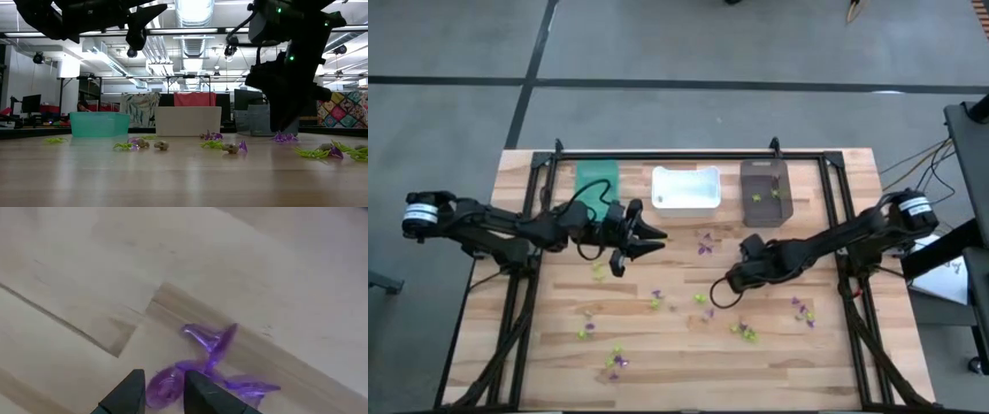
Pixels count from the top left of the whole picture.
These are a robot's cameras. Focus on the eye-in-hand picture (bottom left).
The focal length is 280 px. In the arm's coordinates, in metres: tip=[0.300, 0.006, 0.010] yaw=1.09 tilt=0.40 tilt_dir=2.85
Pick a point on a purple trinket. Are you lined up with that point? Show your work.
Purple trinket: at (167, 388)
Going straight down, the gripper lands at: (169, 379)
Offset right in the image ≈ -0.002 m
Offset up in the image ≈ -0.005 m
Image right, in the arm's axes = (cos(yaw), sin(yaw)) = (cos(1.09), sin(1.09)) = (0.462, 0.887)
Image up, in the arm's axes = (-sin(yaw), cos(yaw)) = (-0.887, 0.462)
Move = offset right × image right + offset up × image up = -0.002 × (0.462, 0.887) + (-0.005) × (-0.887, 0.462) = (0.004, -0.004) m
New position = tip + move = (0.300, 0.006) + (0.004, -0.004) = (0.304, 0.002) m
Length of the move = √(0.004² + (-0.004)²) = 0.006 m
Lined up (within 0.02 m)? 0.006 < 0.02, so yes
